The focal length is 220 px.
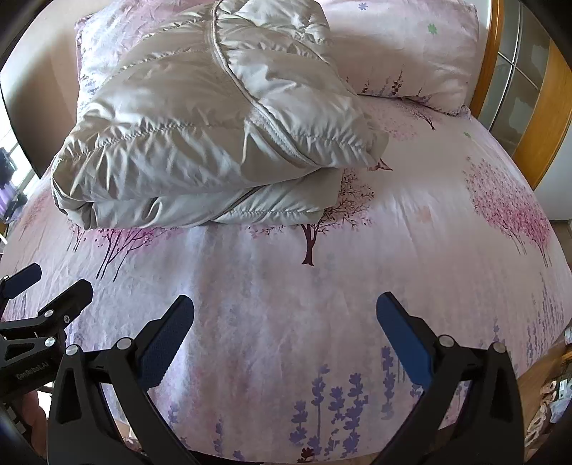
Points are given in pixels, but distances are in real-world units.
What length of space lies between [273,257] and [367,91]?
33.9 centimetres

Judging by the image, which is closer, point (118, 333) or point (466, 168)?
point (118, 333)

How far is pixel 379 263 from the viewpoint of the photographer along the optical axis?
0.501 ft

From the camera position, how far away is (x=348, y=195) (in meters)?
0.19

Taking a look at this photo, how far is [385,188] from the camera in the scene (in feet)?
0.63

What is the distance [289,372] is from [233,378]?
0.04m

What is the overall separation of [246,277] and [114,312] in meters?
0.13

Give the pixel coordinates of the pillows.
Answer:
(411,47)

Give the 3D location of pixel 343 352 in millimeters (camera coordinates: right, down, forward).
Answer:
(36, 72, 120)

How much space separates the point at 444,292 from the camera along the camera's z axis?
13.4 centimetres

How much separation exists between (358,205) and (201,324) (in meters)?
0.16

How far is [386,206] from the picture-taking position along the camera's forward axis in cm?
18.0

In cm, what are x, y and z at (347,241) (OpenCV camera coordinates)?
(4.7, 0.4, 16.4)

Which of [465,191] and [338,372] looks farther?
[465,191]

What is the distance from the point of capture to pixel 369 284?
0.474 feet

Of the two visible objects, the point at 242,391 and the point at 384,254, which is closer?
the point at 242,391

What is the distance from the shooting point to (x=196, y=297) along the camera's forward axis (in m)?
0.15

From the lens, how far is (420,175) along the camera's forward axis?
0.661 ft
